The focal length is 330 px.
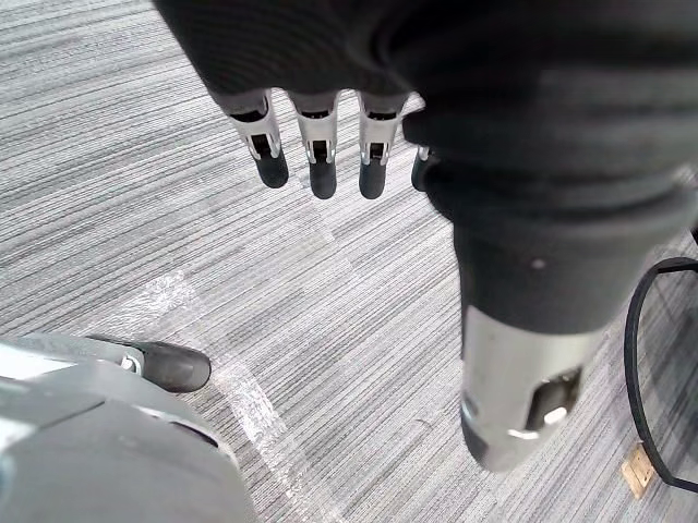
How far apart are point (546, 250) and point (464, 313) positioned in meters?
0.025

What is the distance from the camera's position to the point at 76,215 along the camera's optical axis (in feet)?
1.556

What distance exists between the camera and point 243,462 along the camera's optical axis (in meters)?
0.494

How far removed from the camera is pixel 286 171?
0.589 ft

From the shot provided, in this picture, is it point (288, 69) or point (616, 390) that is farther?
point (616, 390)

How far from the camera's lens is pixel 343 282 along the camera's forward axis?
60.0 centimetres

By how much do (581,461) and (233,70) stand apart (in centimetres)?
93.1

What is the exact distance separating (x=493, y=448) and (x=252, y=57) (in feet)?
0.353

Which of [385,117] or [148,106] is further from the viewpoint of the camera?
[148,106]

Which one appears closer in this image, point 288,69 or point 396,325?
point 288,69

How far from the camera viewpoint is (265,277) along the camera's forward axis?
1.811 ft

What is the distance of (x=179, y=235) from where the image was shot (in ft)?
1.701

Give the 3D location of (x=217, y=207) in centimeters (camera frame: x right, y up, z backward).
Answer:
(-23.4, 10.4, -54.5)

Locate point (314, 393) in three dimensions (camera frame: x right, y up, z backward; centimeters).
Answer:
(-7.3, -20.7, -54.8)

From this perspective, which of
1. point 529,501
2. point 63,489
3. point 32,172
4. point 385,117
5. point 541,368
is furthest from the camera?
point 529,501

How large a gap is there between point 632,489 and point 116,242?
3.808ft

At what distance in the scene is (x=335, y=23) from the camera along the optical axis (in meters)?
0.061

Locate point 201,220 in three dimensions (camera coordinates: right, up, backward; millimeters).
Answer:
(-255, 81, -532)

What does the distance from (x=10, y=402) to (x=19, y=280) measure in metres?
0.453

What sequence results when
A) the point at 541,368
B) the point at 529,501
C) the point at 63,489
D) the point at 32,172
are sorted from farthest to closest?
the point at 529,501, the point at 32,172, the point at 63,489, the point at 541,368

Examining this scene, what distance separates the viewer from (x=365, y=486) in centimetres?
55.1

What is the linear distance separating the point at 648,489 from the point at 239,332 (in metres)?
1.004

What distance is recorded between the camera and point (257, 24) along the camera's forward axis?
64mm
